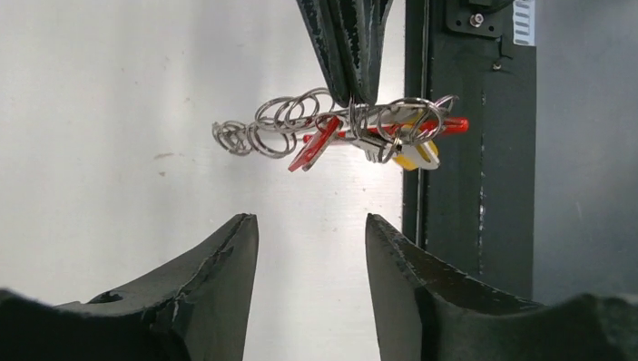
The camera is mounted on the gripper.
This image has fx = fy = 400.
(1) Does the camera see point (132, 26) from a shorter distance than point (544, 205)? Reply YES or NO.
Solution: YES
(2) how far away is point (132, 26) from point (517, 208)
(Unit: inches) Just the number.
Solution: 17.0
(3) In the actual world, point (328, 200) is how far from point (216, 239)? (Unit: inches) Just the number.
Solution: 11.0
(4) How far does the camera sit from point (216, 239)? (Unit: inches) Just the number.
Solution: 4.4
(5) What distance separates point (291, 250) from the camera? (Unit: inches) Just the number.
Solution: 14.9
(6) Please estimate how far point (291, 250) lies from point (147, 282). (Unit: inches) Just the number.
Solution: 11.8
